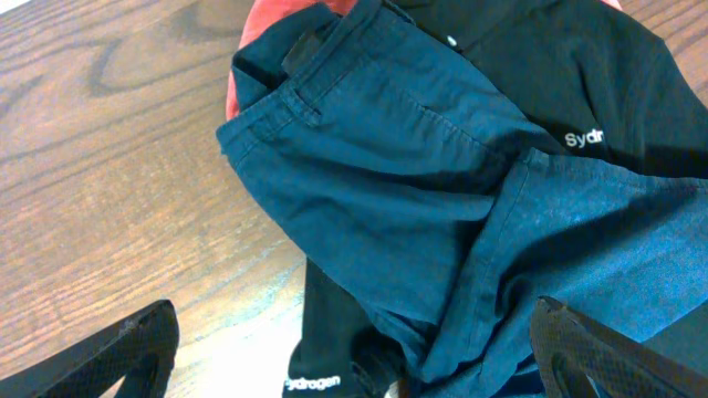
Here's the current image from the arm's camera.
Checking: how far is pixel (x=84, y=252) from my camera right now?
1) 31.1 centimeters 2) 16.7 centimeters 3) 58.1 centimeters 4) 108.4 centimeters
1) 31.1 centimeters

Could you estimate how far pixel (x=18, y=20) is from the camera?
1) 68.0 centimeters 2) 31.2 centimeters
2) 31.2 centimeters

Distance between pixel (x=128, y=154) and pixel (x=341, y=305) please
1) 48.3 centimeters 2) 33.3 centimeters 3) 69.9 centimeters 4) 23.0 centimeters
4) 23.0 centimeters

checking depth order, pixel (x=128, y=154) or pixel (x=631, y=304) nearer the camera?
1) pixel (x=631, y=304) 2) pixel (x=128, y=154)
1) pixel (x=631, y=304)

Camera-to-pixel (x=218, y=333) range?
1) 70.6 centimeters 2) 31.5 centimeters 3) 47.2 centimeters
2) 31.5 centimeters

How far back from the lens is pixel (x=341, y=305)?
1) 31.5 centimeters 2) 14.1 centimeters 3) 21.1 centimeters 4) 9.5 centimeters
1) 31.5 centimeters

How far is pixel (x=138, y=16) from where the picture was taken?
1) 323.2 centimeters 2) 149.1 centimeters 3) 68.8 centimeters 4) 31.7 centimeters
4) 31.7 centimeters

